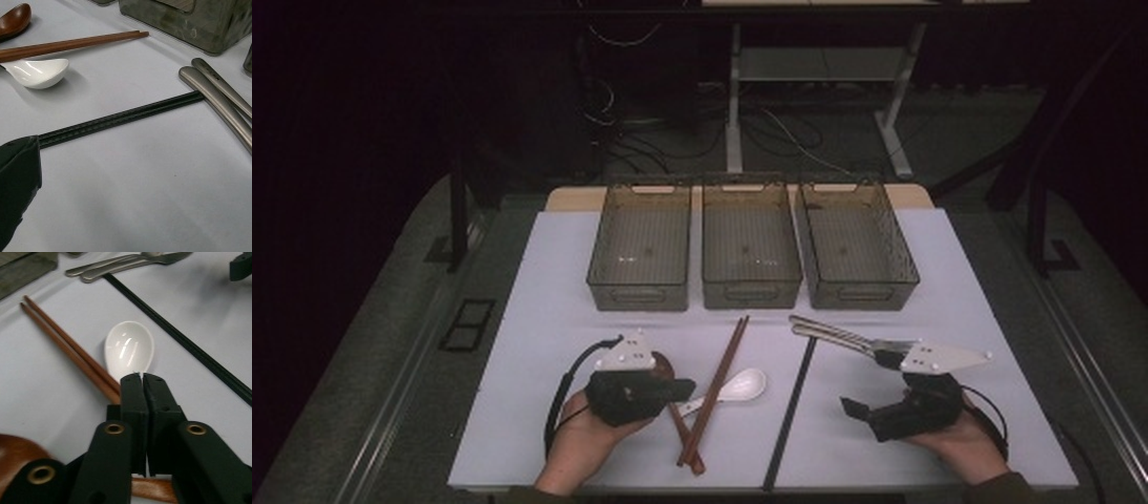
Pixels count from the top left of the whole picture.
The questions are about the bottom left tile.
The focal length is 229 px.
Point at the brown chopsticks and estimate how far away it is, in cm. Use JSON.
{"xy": [66, 348], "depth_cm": 19.2}
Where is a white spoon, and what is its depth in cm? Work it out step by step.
Location: (129, 348)
Edge pixels: (104, 358), (152, 339)
Size in pixels = sqrt((152 - 104)^2 + (358 - 339)^2) = 52 px
Real size ≈ 4.7 cm
Depth = focal length * real size / size in pixels = 229 * 4.7 / 52 = 20.7 cm
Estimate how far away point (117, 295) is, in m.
0.264
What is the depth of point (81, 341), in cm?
21.1
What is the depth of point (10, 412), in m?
0.160
